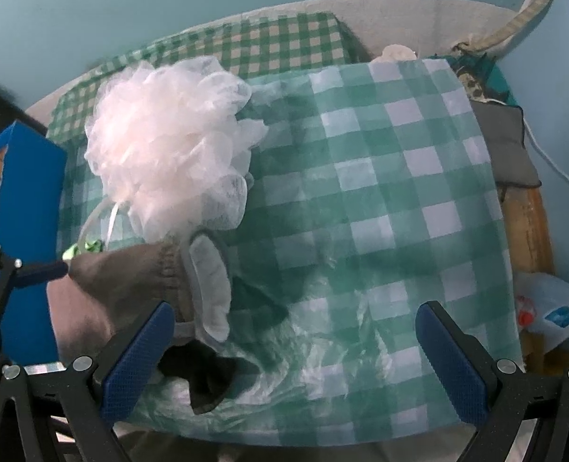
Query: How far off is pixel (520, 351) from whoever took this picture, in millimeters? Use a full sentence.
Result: The distance between the lens and pixel (520, 351) is 202mm.
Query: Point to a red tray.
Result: No red tray in view, so I can't say.
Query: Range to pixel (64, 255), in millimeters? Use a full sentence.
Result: The distance from the camera to pixel (64, 255) is 271mm.
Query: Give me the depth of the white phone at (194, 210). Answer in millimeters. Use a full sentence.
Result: I can't tell, because I don't see any white phone.
